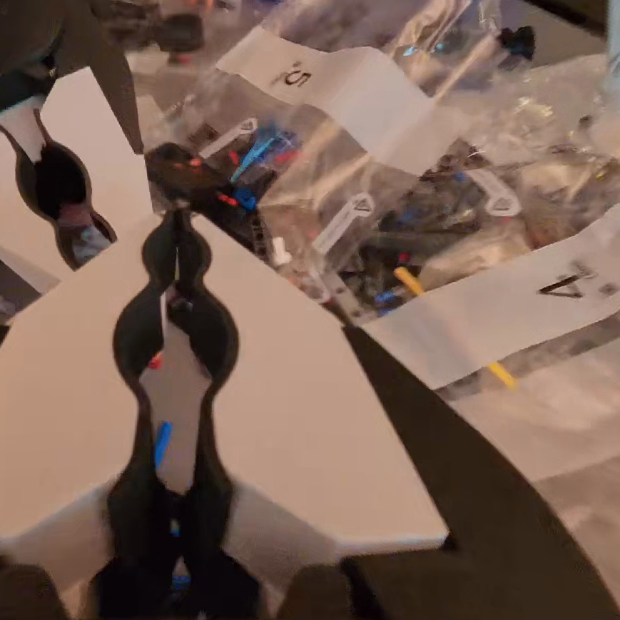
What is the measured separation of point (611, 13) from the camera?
0.40 metres

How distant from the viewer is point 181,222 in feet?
0.41

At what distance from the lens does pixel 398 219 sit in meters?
0.30

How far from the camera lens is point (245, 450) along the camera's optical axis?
0.07 m

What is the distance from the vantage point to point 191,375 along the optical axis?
27.3 centimetres

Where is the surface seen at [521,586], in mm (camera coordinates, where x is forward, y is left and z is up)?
(68, -20, -28)

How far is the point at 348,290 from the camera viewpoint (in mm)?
296

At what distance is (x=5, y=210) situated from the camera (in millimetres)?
175

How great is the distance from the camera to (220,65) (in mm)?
377

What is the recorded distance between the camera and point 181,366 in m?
0.28
